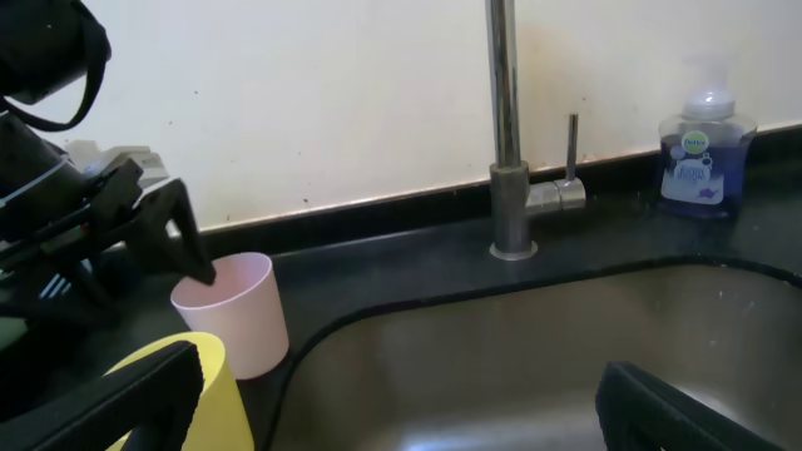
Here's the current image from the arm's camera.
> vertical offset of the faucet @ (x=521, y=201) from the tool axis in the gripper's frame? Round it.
down by 9 cm
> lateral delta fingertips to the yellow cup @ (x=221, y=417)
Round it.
left by 10 cm
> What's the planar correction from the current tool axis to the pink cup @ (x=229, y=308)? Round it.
left by 12 cm, then down by 11 cm
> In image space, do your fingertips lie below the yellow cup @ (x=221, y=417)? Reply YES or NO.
NO
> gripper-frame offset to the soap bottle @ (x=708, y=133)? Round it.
right by 29 cm, then down by 3 cm, then forward by 32 cm
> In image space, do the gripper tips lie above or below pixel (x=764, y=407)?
above
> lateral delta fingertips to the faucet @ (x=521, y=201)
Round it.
right by 11 cm
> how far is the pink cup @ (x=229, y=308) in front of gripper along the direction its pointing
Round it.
about 15 cm
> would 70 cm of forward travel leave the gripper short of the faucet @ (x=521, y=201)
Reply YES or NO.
NO
